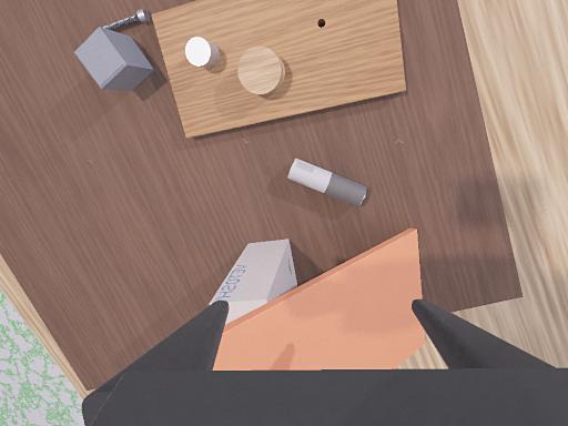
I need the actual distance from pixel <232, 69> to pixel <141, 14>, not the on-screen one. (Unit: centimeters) ~6.5 cm
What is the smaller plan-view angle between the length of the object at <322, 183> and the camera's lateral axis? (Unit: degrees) ~21 deg
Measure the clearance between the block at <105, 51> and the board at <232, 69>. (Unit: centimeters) ~1.2 cm
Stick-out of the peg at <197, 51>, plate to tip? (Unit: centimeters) ~1.5 cm
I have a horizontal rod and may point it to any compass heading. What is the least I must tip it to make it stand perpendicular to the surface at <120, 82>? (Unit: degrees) ~0 deg
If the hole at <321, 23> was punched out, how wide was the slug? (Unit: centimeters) ~0.4 cm
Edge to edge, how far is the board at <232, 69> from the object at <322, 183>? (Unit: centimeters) ~2.7 cm
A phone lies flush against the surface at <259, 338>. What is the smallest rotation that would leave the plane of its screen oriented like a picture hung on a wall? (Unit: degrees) ~46 deg
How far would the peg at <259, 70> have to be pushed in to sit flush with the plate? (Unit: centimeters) ~1.4 cm
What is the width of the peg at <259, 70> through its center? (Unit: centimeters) ~2.5 cm
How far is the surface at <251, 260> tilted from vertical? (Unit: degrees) ~0 deg
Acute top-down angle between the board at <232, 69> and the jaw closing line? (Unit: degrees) ~11 deg
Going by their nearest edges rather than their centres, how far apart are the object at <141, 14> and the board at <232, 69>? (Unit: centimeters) ~0.5 cm
